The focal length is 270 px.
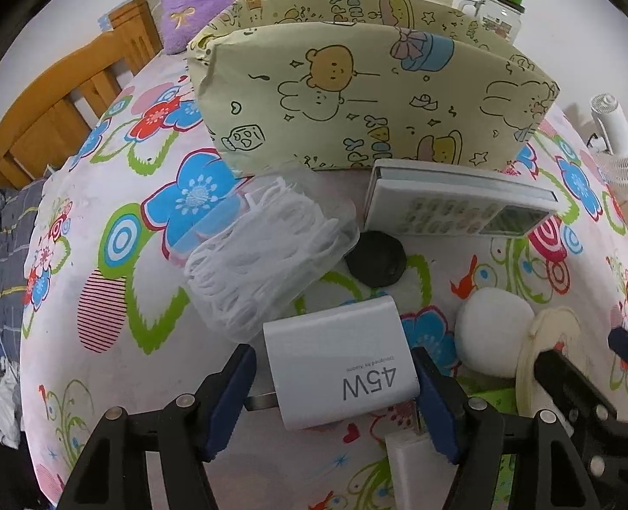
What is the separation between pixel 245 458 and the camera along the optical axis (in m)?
0.100

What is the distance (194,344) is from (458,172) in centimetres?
16.3

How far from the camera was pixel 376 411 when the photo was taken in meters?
0.109

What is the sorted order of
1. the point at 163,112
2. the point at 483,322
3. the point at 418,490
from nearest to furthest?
the point at 418,490 → the point at 483,322 → the point at 163,112

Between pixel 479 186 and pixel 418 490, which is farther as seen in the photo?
pixel 479 186

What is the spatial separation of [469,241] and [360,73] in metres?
0.115

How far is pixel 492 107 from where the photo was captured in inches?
4.06

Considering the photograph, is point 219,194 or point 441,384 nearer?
point 441,384

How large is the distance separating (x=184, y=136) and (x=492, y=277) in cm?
25.6

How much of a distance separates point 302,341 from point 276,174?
9.1 centimetres

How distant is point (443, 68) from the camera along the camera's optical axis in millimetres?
87

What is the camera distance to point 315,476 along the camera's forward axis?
9.6cm

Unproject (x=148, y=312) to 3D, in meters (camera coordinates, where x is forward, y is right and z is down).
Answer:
(0.133, -0.099, 0.032)

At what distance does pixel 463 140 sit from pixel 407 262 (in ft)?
0.274

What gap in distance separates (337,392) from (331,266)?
61mm

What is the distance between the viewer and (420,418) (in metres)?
0.106

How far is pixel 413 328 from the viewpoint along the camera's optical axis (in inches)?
4.92

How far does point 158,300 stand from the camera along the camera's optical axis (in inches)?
5.35

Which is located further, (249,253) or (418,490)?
(249,253)

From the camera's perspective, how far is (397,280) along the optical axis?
0.439 feet

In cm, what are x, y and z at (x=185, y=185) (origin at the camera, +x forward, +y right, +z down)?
(16.9, -9.2, -5.1)

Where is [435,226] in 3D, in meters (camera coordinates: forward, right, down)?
(0.136, 0.067, -0.017)

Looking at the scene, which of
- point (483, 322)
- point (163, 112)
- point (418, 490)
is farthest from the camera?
point (163, 112)
